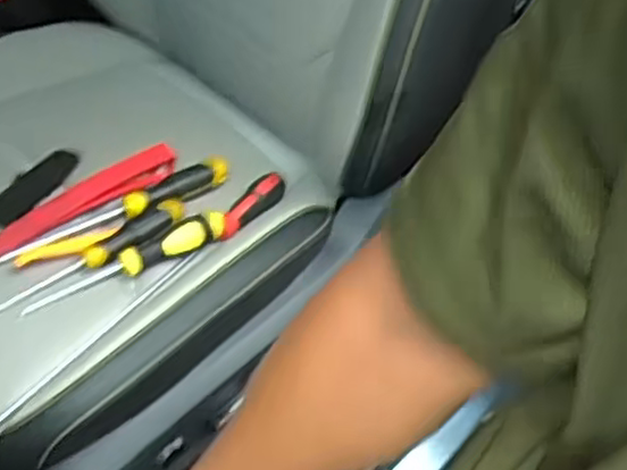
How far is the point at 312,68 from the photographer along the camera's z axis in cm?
84.7

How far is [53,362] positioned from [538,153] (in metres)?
0.584

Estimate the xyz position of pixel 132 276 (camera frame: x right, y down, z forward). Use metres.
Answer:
(-0.179, 0.041, 0.755)

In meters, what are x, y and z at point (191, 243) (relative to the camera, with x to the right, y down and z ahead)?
(-0.122, 0.009, 0.768)

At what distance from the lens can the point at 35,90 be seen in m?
0.915

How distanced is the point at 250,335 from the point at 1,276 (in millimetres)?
249

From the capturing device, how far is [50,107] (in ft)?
3.003

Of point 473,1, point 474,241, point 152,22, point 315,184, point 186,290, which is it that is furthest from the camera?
point 152,22

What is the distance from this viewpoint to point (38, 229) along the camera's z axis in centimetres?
76.3

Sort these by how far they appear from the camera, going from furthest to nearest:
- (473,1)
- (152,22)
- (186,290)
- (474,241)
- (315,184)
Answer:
(152,22), (315,184), (186,290), (473,1), (474,241)

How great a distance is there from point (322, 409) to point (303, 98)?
1.795 feet

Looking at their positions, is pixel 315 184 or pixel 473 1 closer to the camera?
pixel 473 1

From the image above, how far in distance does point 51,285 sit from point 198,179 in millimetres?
199

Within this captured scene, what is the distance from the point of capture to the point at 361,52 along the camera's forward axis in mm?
823

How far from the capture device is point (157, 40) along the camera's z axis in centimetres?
103.7

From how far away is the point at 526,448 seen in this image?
0.402 metres

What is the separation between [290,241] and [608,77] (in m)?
0.618

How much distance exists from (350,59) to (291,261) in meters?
0.230

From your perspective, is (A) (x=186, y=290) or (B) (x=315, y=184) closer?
(A) (x=186, y=290)

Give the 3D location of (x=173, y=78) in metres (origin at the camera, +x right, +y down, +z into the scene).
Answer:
(-0.184, -0.205, 1.004)

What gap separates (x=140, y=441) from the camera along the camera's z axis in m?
0.746

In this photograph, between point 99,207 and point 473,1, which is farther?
point 99,207

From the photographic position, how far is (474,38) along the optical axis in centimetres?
70.5
